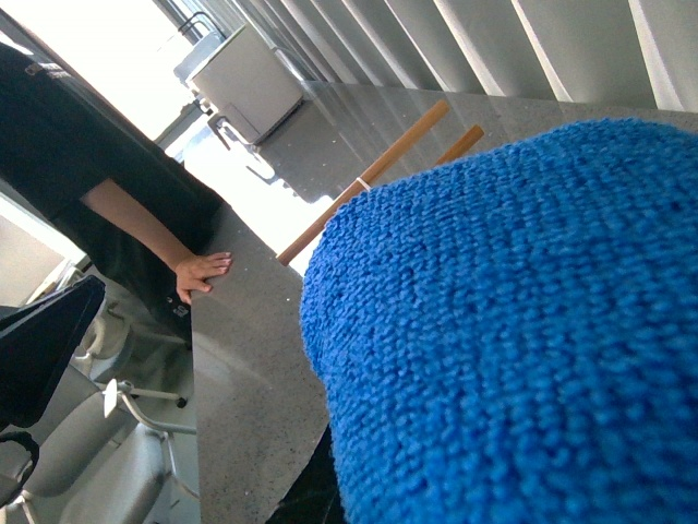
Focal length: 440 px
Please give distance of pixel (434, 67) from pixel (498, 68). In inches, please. 6.9 in
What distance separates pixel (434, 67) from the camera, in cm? 78.5 cm
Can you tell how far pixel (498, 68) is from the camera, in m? 0.638 m
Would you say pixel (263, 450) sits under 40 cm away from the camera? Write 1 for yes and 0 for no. 0
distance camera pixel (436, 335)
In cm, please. 6.1 cm
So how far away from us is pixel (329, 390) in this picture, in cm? 7.0 cm
